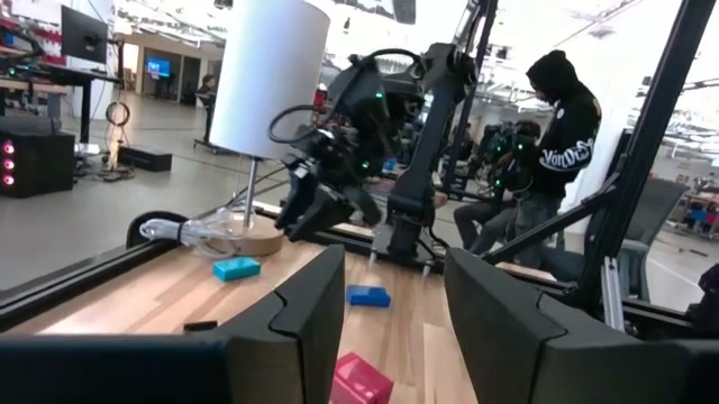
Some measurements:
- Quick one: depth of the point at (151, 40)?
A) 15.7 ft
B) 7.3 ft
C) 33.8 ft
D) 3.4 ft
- A) 15.7 ft
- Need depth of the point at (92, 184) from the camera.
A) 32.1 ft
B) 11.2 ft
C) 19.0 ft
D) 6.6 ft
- B) 11.2 ft
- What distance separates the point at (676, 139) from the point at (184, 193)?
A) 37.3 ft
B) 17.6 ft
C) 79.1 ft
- B) 17.6 ft
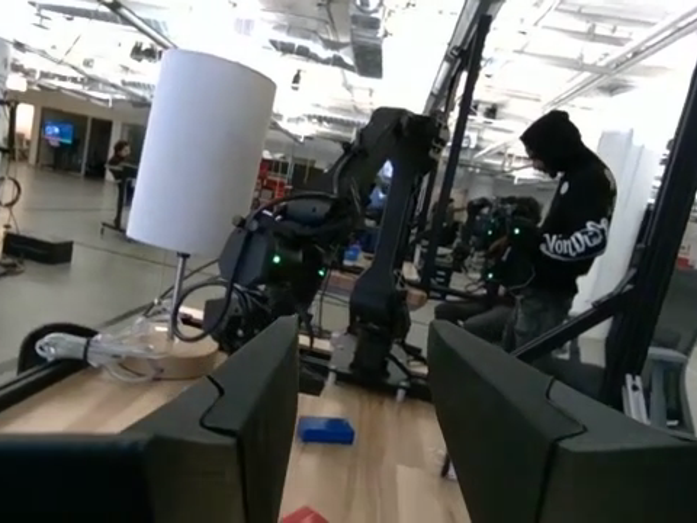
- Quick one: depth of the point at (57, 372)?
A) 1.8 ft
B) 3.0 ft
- A) 1.8 ft
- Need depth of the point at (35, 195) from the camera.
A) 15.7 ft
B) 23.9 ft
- A) 15.7 ft
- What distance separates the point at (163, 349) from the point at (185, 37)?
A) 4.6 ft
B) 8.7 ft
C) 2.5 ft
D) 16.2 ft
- D) 16.2 ft
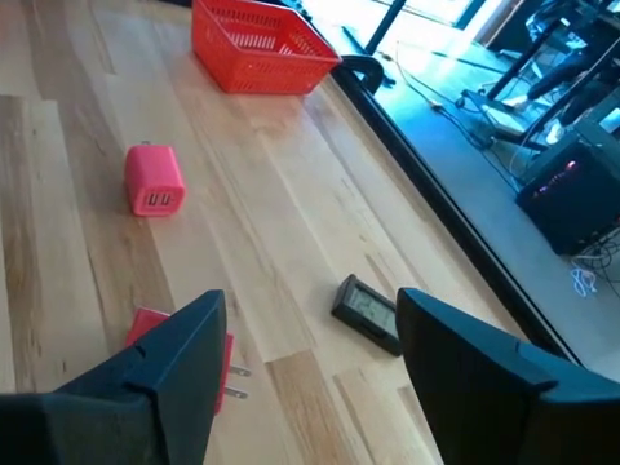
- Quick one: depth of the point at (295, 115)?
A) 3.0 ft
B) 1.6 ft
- B) 1.6 ft
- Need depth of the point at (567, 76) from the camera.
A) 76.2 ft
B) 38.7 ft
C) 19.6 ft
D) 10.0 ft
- D) 10.0 ft
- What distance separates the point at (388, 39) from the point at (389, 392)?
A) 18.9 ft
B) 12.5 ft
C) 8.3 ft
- B) 12.5 ft
